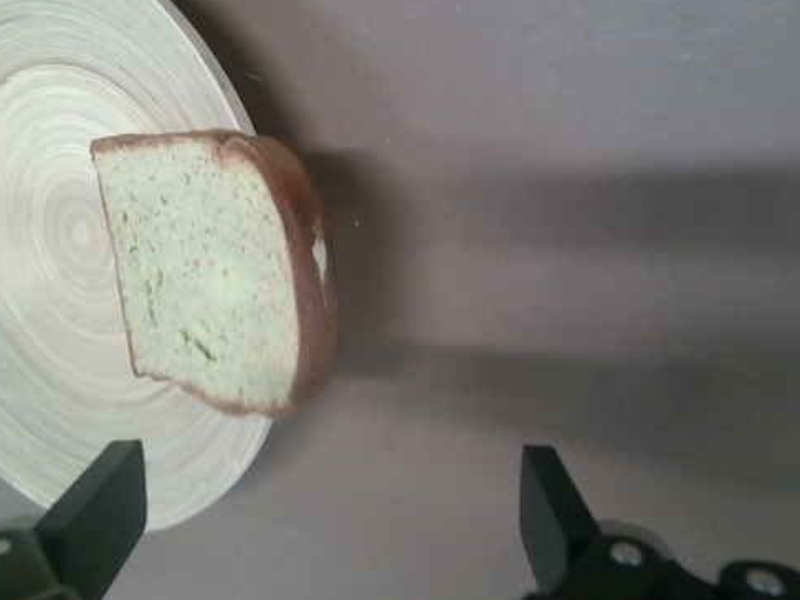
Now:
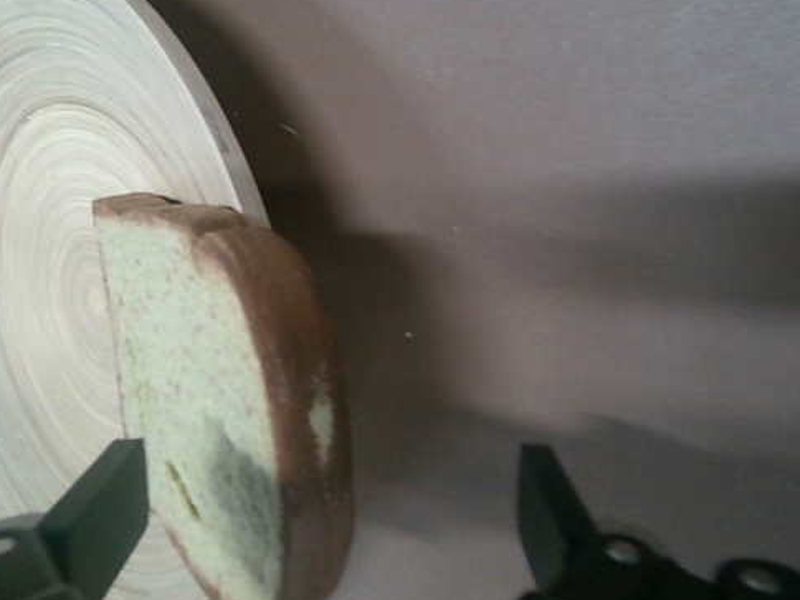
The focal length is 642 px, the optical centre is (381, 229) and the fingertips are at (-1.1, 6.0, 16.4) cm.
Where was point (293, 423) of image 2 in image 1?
[303, 254]
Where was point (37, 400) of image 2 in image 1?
[20, 330]
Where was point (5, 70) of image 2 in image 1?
out of view
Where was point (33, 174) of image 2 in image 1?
[13, 128]
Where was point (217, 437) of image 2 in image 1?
[237, 286]
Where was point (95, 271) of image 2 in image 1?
[80, 207]
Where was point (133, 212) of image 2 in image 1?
[146, 139]
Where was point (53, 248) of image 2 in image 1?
[34, 193]
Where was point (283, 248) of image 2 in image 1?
[282, 147]
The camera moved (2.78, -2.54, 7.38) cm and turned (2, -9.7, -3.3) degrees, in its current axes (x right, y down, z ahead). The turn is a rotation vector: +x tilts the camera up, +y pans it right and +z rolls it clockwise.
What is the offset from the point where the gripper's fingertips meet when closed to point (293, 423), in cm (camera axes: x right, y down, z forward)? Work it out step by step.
Same point in image 1: (303, 254)
Lens distortion: small
Corrected for the turn = (303, 254) rotated by (-2, 9.7, 3.3) degrees = (410, 275)
Parallax in y = 275 − 423 = -148 px
Pixels from centre = 275 − 229 = 46 px
Depth = (focal length × move down − pixels from centre × move ahead) ÷ parallax = (642 × (-2.54) − 46 × 7.38) ÷ (-148) = (-1630.68 − 339.48) ÷ (-148) = -1970.16 ÷ (-148) = 13.3 cm
Right of the camera = (x − centre x) × depth ÷ focal length = (293 − 381) × 13.3 ÷ 642 = -1.8 cm
Down from the camera = (y − centre y) × depth ÷ focal length = (423 − 229) × 13.3 ÷ 642 = 4.0 cm
Offset = (right, down, depth) − fingertips = (-1.8, 4.0, 13.3) − (-1.1, 6.0, 16.4) = (-0.7, -2.0, -3.1) cm
Between the fingers? no
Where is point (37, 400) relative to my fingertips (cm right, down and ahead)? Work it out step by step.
Same point in image 1: (20, 330)
Lens distortion: small
Corrected for the turn = (20, 330) rotated by (-2, 9.7, 3.3) degrees = (145, 328)
Parallax in x = 145 − 37 = 108 px
Pixels from centre = 145 − 381 = -236 px
Depth = (focal length × move right − pixels from centre × move ahead) ÷ parallax = (642 × 2.78 − (-236) × 7.38) ÷ 108 = (1784.76 − (-1741.68)) ÷ 108 = 3526.44 ÷ 108 = 32.7 cm
Right of the camera ≈ -17.8 cm
Down from the camera ≈ 8.8 cm
Offset = (right, down, depth) − fingertips = (-17.8, 8.8, 32.7) − (-1.1, 6.0, 16.4) = (-16.7, 2.8, 16.3) cm
Between the fingers? no
